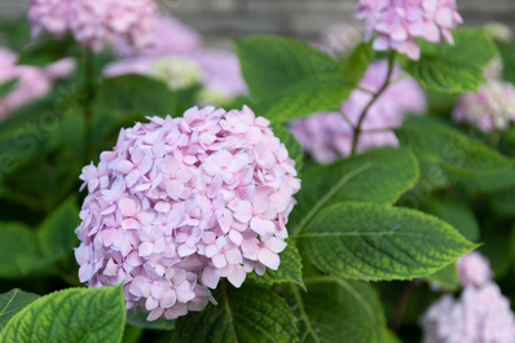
> What depth does the camera see the green stem @ column 370, row 104 at? Roughly is fine. Write numbers in words.
eighty-five centimetres
> How far away from the viewer does the green leaf @ column 381, row 242 sit? Roughly is fine. Write numbers in words.
seventy-two centimetres
> Report the depth value at the hydrangea floret @ column 186, row 207. Roughly is fine. Write numbers in words.
sixty-four centimetres
> Quick check: how far is the green stem @ column 370, row 104 from the green leaf @ column 381, row 242? Roughly is fine. Write numbers in words.
seventeen centimetres
